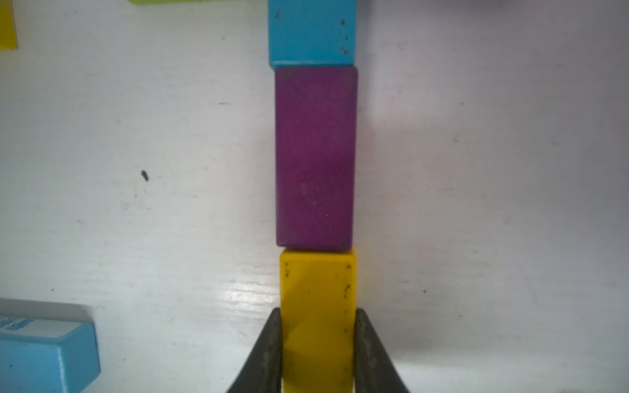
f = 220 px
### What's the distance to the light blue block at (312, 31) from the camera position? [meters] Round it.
About 0.07 meters.

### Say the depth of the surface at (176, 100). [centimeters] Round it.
Around 9 centimeters.

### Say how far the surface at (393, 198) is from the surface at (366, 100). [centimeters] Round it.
Roughly 4 centimeters in a straight line.

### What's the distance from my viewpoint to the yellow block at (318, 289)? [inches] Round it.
I'd estimate 3 inches.

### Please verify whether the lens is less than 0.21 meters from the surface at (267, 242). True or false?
true

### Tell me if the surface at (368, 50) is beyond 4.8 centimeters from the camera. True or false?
true

